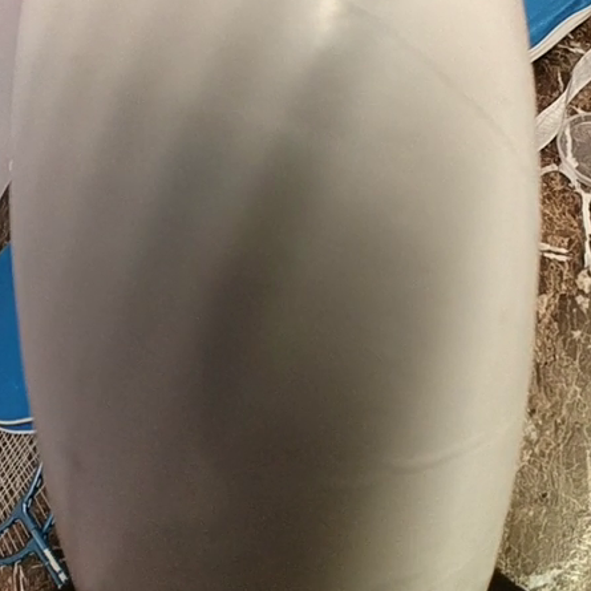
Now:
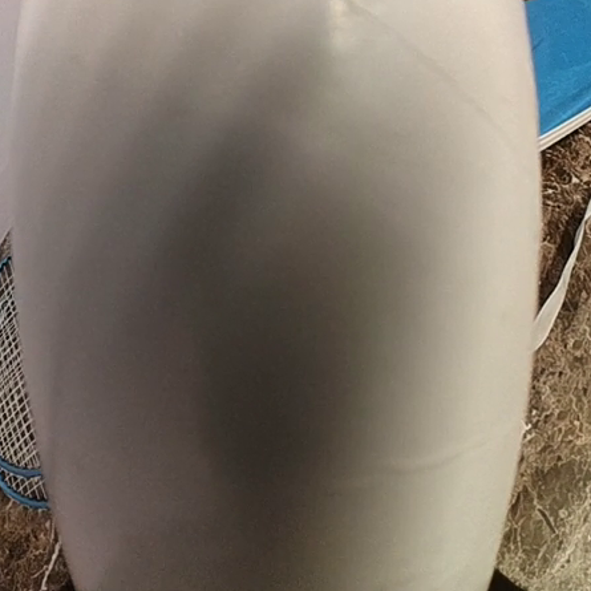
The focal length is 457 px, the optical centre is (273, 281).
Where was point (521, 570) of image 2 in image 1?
hidden
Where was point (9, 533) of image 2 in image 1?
out of view
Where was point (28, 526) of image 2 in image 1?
out of view
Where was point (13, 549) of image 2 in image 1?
out of view
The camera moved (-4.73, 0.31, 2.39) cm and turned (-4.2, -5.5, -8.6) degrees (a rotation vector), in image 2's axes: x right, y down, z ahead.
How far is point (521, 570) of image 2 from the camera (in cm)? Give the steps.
In image 1: hidden, so can't triangulate
Depth by eye: about 17.5 cm
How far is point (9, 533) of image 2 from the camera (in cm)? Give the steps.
In image 1: out of view, so can't triangulate
Depth by eye: about 30.0 cm
